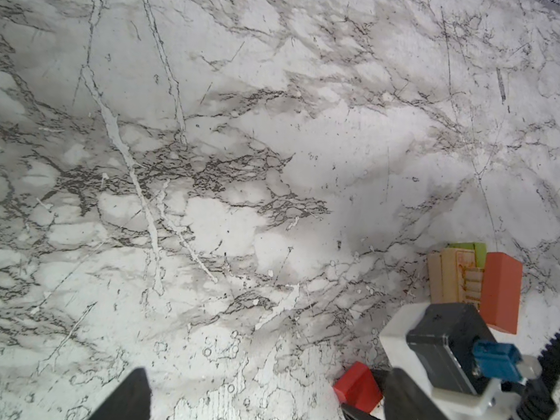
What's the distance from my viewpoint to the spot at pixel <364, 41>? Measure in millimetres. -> Roughly 340 millimetres.
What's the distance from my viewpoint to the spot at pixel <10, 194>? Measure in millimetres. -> Roughly 197 millimetres.
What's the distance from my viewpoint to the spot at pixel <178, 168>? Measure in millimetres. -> Roughly 244 millimetres.
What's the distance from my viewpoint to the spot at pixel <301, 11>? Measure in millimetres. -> Roughly 310 millimetres.
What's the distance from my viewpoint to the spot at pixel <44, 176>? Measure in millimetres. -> Roughly 206 millimetres.
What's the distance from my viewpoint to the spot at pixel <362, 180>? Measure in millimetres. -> Roughly 319 millimetres.
